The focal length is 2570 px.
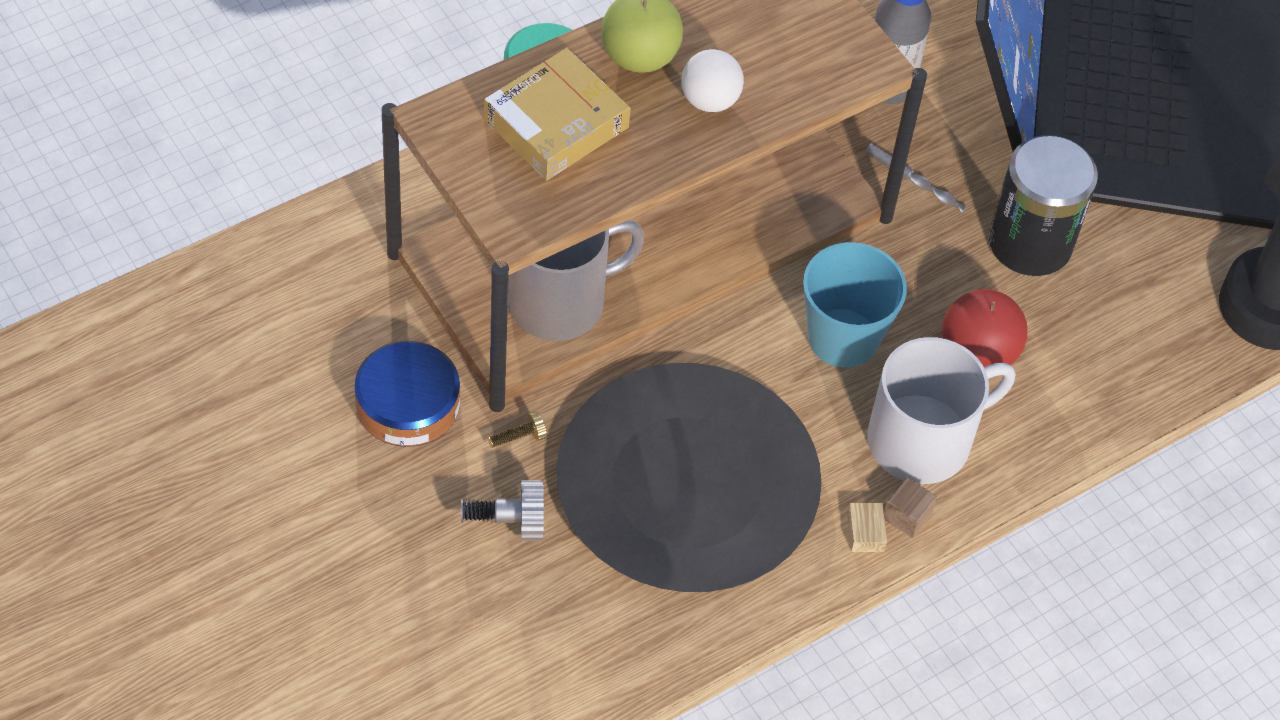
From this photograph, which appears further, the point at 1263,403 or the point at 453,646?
the point at 1263,403

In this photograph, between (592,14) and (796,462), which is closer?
(796,462)

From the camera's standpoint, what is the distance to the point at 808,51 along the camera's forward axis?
2078mm

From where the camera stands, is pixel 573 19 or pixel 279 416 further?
pixel 573 19

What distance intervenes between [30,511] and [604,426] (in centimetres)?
46.2

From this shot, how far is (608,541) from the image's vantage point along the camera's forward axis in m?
2.033

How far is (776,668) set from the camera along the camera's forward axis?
280.8 cm

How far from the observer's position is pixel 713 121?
2.034 metres

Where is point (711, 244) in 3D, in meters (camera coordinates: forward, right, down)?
(2.193, 0.061, -0.099)

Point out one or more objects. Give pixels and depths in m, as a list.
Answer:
- bolt (513, 510): 2.021 m
- block (867, 527): 2.049 m

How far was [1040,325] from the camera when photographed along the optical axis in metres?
2.186

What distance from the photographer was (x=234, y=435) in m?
2.080

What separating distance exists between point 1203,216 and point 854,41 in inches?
15.11

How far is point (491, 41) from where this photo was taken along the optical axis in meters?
3.264

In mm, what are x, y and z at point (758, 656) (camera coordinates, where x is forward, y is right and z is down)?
(2001, 92, 231)

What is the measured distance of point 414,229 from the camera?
2202 mm

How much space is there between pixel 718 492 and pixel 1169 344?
41.9cm

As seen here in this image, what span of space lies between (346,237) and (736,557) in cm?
44.7
